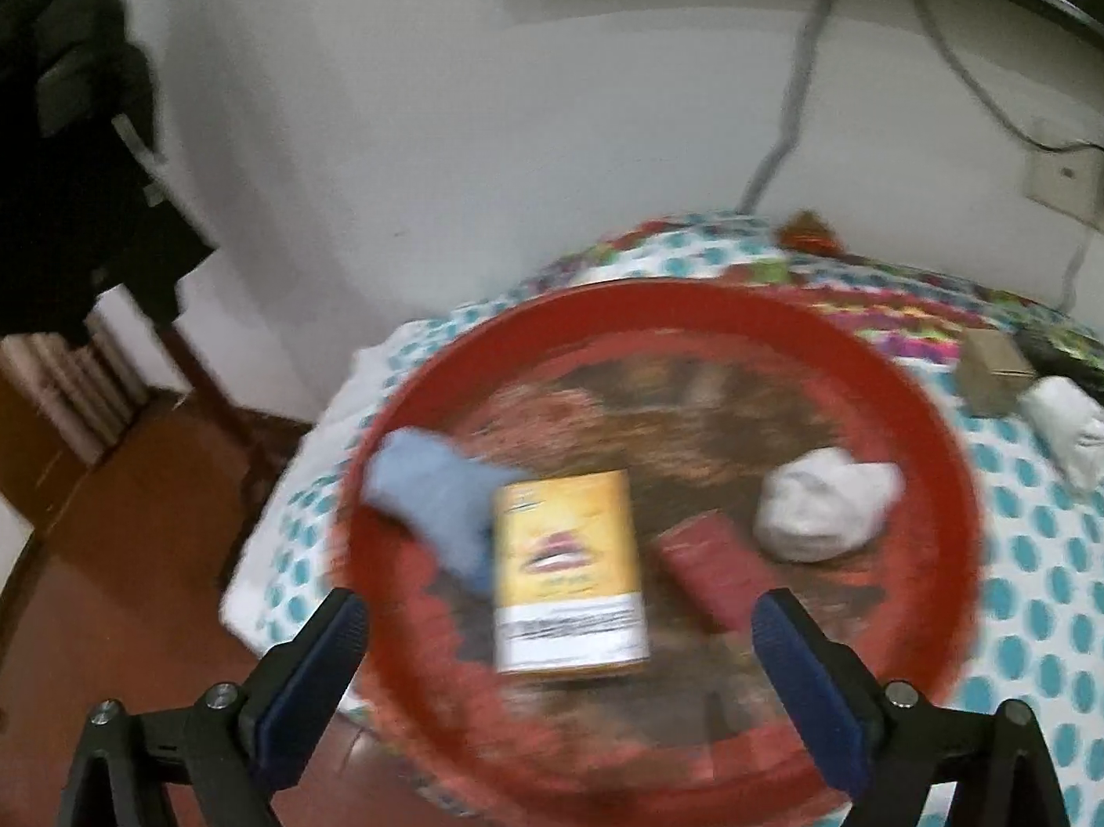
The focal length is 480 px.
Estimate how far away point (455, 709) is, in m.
0.188
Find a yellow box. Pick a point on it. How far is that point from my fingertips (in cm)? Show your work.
Where the fingertips would meet: pixel (559, 582), depth ≈ 13.1 cm
Yellow box: pixel (569, 580), depth ≈ 18.7 cm
Ahead = object depth - fingertip depth = 18.7 - 13.1 = 5.6 cm
Right of the fingertips ≈ 0.4 cm
Down from the fingertips ≈ 1.4 cm
Total distance = √(ahead² + right² + down²) = √(5.6² + 0.4² + 1.4²) = 5.8 cm
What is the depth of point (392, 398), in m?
0.274
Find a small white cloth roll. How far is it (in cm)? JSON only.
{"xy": [826, 503], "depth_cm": 19.1}
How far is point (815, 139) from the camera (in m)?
0.324
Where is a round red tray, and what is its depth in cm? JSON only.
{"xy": [638, 774], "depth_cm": 15.9}
